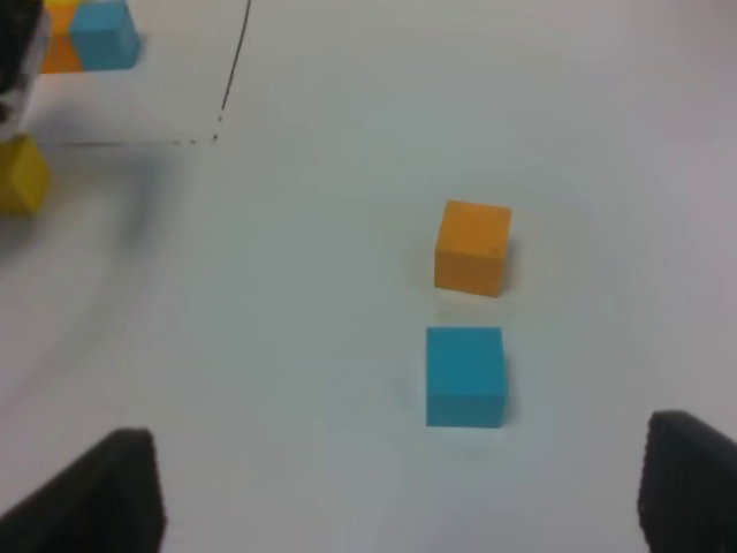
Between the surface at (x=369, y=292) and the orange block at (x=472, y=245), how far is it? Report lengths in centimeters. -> Looks like 7.4 centimeters.
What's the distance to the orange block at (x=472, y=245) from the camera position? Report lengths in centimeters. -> 41.3 centimeters or so.
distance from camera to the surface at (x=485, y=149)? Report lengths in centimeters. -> 51.9 centimeters.
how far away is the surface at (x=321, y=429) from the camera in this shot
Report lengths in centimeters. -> About 38.9 centimeters from the camera.
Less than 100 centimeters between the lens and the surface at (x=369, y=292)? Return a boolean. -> true
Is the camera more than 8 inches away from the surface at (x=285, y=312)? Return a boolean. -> true
